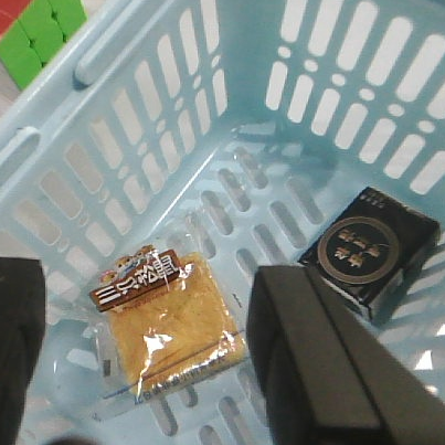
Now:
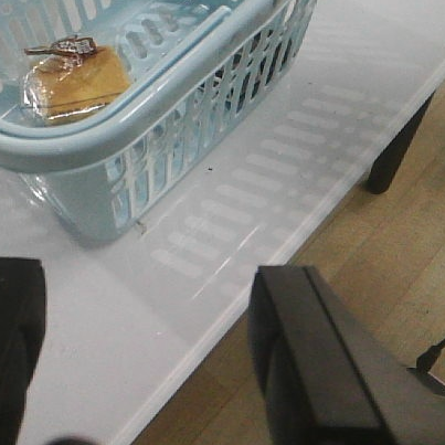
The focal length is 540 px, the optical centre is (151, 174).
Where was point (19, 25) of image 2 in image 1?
[78, 249]
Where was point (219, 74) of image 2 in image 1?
hidden
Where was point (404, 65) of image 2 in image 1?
out of view
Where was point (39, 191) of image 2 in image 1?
out of view
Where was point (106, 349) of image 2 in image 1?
out of view
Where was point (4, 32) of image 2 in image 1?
[62, 267]
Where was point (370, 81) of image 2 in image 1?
out of view
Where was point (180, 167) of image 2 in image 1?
hidden
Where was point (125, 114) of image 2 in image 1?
out of view
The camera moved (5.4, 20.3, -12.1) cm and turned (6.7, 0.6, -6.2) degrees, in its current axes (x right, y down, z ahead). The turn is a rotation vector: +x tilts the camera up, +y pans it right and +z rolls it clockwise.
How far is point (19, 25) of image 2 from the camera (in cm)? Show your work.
In image 1: (78, 249)
Lens distortion: small
Without the rotation = (78, 249) rotated by (-6.7, -0.6, 6.2) degrees = (59, 306)
Parallax in y = 306 − 25 = 281 px
Pixels from centre = 306 − 174 = 132 px
Depth = (focal length × move down − pixels from centre × move ahead) / parallax = (540 × 20.3 − 132 × (-12.1)) / 281 = (10962 − (-1597.2)) / 281 = 12559.2 / 281 = 44.7 cm
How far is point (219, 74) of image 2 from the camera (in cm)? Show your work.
In image 1: hidden, so can't triangulate
Depth by eye ≈ 36.1 cm
